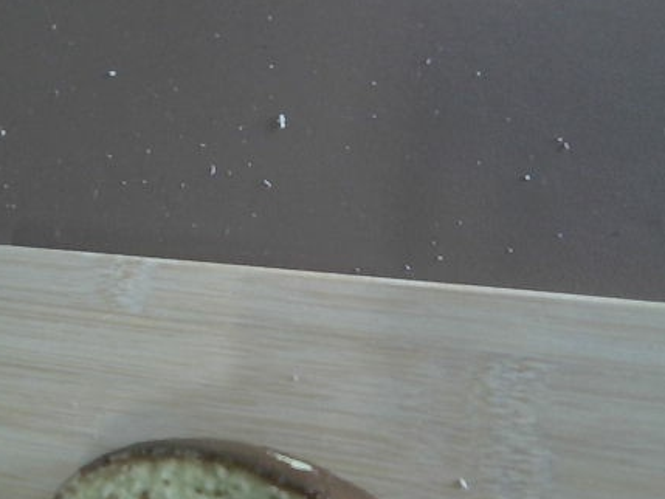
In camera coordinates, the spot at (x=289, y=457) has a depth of 7.0 inches.
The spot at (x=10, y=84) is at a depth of 9.9 inches.
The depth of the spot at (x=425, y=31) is 8.8 inches.
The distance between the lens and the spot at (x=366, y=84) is 8.8 inches.
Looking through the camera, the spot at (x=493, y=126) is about 8.4 inches away.
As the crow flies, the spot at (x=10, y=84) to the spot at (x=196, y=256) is 3.8 inches.
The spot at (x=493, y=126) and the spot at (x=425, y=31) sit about 1.5 inches from each other.
